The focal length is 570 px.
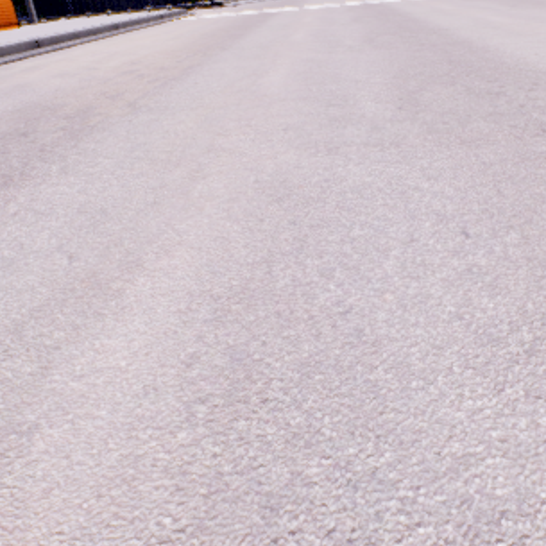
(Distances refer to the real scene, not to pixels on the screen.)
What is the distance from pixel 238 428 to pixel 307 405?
17 centimetres

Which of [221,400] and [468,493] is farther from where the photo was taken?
[221,400]

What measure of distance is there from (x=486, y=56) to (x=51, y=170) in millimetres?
4780

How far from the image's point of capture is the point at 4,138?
187 inches

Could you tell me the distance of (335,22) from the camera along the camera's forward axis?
13156 millimetres

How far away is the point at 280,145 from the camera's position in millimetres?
3586

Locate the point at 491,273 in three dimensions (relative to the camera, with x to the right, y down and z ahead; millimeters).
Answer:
(727, -1, 1818)

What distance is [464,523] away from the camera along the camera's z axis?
3.41 ft

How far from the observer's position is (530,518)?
40.2 inches

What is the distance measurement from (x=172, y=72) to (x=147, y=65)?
1272 millimetres

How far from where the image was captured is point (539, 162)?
2.72m

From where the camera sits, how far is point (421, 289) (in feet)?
5.89

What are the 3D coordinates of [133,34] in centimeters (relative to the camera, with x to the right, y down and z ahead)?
(-368, -647, 1576)

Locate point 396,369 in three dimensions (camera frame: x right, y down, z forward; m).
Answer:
(0.32, 0.25, 1.46)

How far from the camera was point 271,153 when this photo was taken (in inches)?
136

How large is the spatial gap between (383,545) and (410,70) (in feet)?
17.9

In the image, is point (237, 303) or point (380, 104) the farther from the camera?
point (380, 104)

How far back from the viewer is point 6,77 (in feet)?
28.9

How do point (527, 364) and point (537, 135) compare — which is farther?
point (537, 135)

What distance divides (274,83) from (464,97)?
2.25 m

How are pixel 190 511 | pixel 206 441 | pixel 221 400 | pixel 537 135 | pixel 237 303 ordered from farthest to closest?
pixel 537 135 → pixel 237 303 → pixel 221 400 → pixel 206 441 → pixel 190 511

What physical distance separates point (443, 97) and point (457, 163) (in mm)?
1752

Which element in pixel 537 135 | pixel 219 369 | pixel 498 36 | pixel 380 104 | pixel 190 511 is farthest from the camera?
pixel 498 36
